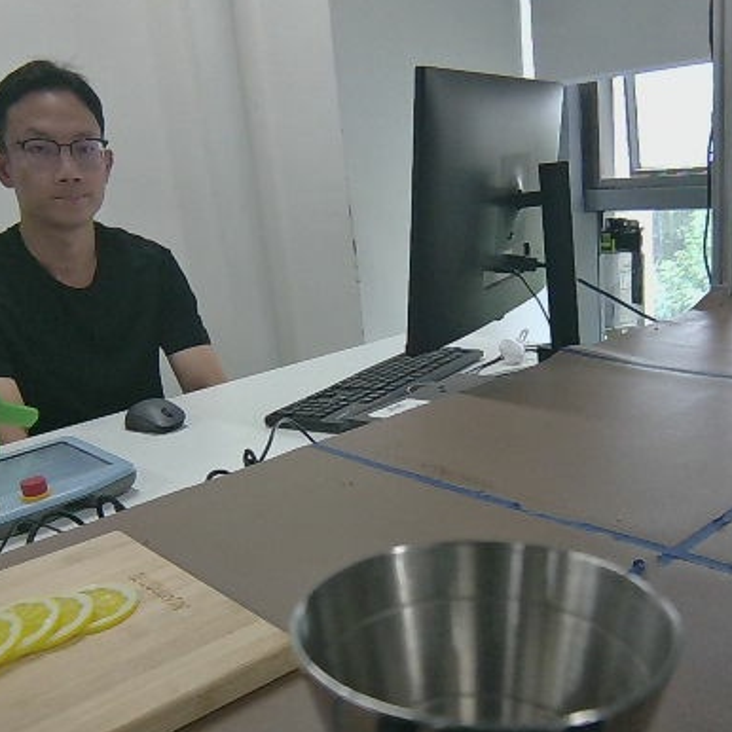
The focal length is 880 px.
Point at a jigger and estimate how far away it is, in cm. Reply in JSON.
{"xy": [486, 677], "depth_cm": 14.1}
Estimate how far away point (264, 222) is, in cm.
263.8
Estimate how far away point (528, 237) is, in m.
1.26
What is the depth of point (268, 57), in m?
2.43
